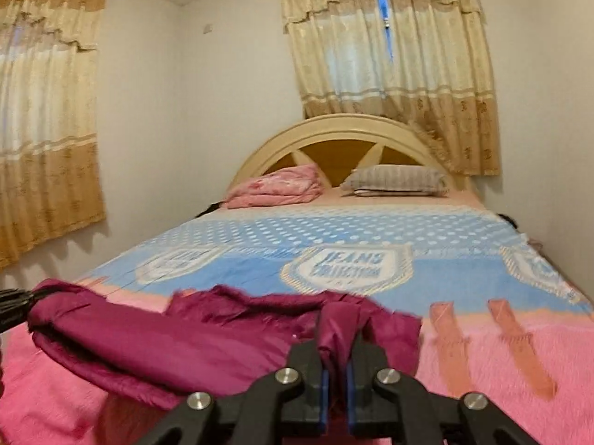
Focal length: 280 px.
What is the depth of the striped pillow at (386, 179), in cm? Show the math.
Real span ≈ 59.2 cm
Edge pixels: (345, 179), (444, 180)
Apparent span = √((444 - 345)² + (180 - 179)²) = 99 px
Depth = focal length · real span / apparent span = 280 · 59.2 / 99 = 167.4 cm
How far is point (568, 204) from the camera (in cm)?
139.7
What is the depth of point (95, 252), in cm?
143.2
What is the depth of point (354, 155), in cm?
189.5
